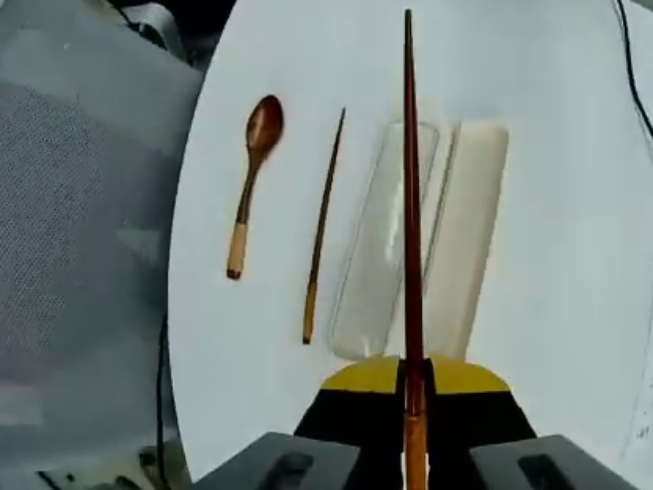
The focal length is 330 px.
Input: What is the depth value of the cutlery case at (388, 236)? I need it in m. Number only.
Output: 0.302
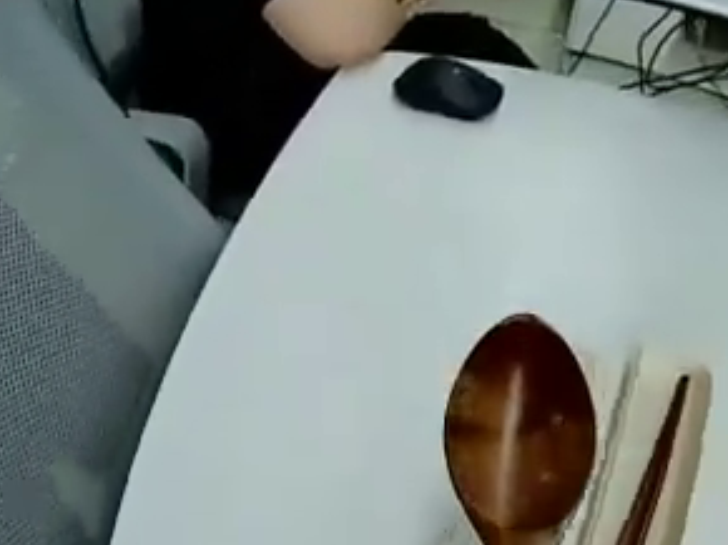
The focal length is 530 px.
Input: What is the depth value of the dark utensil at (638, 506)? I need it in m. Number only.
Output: 0.236
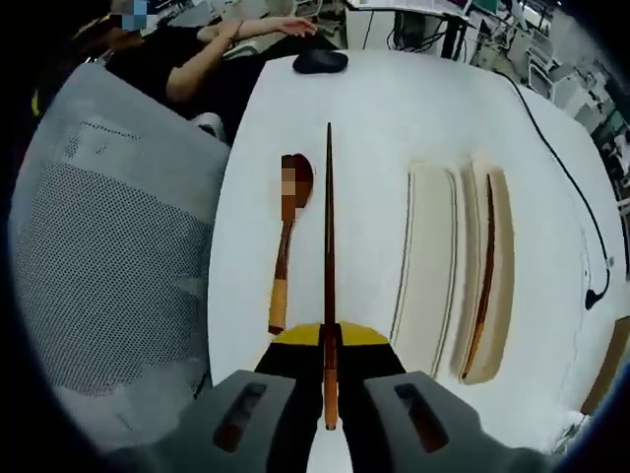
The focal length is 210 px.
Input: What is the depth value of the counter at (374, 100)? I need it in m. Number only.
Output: 0.248
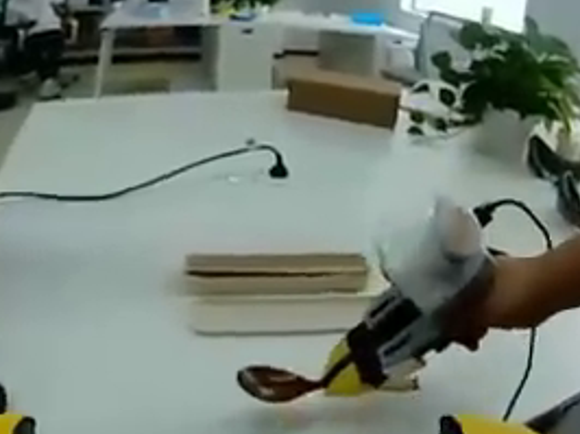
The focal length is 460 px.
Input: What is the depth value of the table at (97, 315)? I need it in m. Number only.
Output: 0.486
